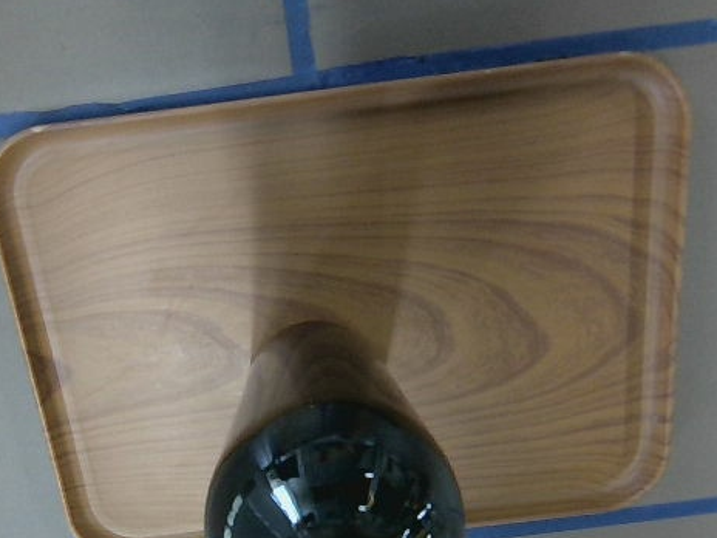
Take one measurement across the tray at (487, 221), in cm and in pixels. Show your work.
Physical size: about 31.5 cm
Edges: (27, 351), (678, 274)
Size in the image = sqrt((678 - 27)^2 + (351 - 274)^2) = 656 px
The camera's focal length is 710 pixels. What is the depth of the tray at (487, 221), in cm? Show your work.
Depth = focal length * physical size / size in the image = 710 * 31.5 / 656 = 34.1 cm
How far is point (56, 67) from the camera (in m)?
0.306
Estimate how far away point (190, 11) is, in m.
0.300
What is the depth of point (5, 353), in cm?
34.9
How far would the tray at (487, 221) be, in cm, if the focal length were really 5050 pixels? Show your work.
Depth = focal length * physical size / size in the image = 5050 * 31.5 / 656 = 242.5 cm
